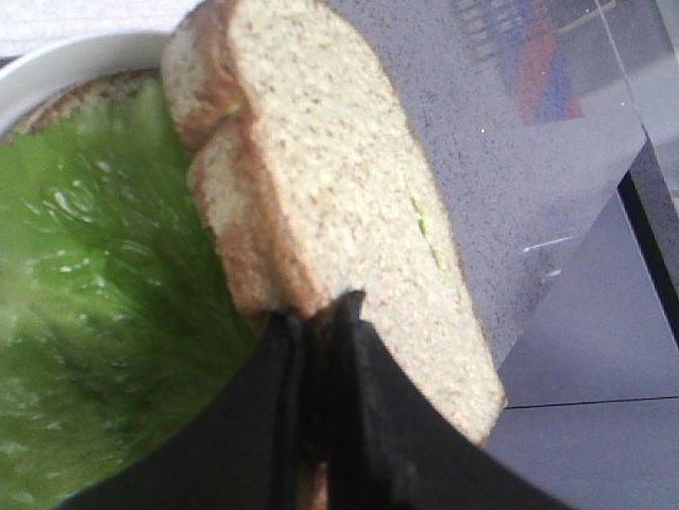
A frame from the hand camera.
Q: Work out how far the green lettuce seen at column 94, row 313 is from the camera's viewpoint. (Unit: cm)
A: I'd say 13.3 cm.
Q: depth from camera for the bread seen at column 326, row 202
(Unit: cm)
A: The bread seen at column 326, row 202 sits about 13.0 cm away.
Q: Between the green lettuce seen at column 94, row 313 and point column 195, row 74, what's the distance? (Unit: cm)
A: approx 5.7 cm
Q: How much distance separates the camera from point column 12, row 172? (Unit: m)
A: Approximately 0.129 m.
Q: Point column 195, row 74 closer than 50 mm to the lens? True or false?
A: False.
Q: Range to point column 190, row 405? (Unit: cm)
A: Around 14.5 cm.
